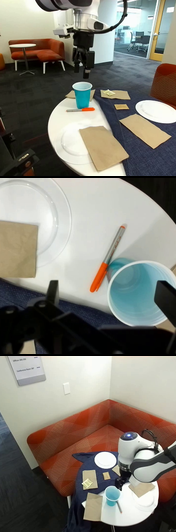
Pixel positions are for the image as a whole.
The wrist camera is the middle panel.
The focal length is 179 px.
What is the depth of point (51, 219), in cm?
33.4
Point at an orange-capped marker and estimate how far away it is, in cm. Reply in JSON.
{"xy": [107, 259], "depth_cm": 34.8}
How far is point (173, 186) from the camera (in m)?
1.074
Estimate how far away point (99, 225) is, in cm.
33.7
